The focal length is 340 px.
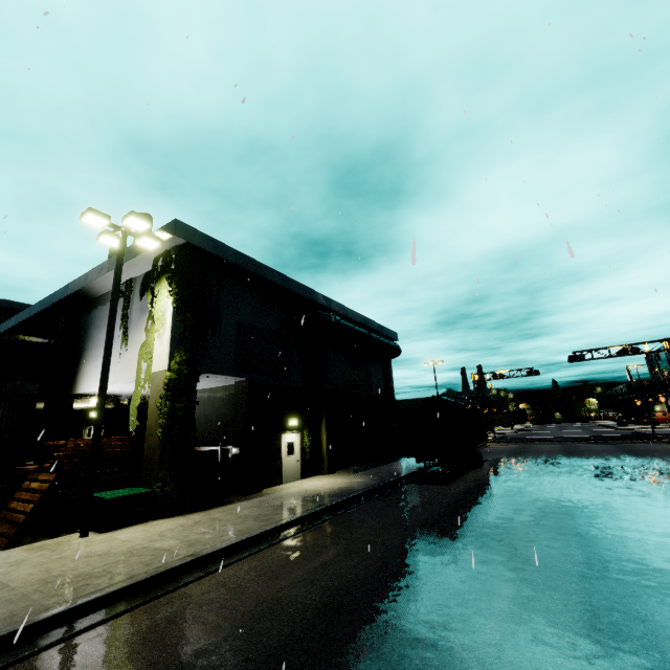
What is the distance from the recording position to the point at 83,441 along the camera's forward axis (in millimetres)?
10961

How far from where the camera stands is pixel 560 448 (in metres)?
29.6

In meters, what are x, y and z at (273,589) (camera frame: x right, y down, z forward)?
(-1.15, 4.77, 6.27)

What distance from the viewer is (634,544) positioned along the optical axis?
7445 millimetres

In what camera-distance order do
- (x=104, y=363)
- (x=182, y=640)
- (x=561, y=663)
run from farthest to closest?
(x=104, y=363), (x=182, y=640), (x=561, y=663)

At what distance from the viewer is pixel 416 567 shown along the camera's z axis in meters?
6.88

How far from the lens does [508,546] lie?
772 centimetres

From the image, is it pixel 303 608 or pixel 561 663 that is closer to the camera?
pixel 561 663

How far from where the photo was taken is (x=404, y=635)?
15.4 ft

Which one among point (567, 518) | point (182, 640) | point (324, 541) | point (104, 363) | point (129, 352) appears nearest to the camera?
point (182, 640)

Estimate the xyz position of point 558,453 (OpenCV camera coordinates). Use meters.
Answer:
(17.15, 9.12, 25.70)

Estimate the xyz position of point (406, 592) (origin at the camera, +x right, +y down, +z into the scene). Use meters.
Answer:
(1.27, 4.54, 5.92)

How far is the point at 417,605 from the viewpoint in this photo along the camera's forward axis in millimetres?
5457

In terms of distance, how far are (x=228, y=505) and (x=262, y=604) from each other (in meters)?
7.54

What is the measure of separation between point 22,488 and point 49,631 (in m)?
8.10

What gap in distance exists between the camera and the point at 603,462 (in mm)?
20094

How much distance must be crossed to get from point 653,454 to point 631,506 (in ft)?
55.0

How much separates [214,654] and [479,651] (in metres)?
3.51

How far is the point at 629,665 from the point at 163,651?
5.89 metres

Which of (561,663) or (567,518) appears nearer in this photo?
(561,663)

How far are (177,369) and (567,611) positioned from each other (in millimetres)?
12232

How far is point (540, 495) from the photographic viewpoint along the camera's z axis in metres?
12.5

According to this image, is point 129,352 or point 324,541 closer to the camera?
point 324,541
